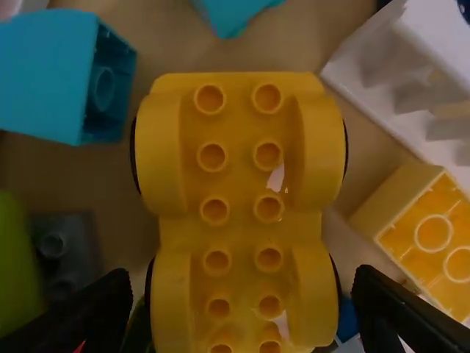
To slide the dark brick at (66,254) until it touches the yellow brick at (433,231), which way, left or right, must the dark brick at (66,254) be pushed as seen in the image?
right
Scanning the photo bottom row first and moving up, which gets encountered later, the dark brick at (66,254) or the teal brick at (43,78)?
the teal brick
To push the yellow brick at (433,231) away from the dark brick at (66,254), which side of the yellow brick at (433,231) does my hand go on, right or left, from the camera's view?
left
Rotate the picture 90 degrees clockwise: which edge, bottom or top, is the teal brick at (43,78) now closer to?
top
If the photo were rotated a quarter turn clockwise, would the teal brick at (43,78) end up nearer the bottom or top?
top
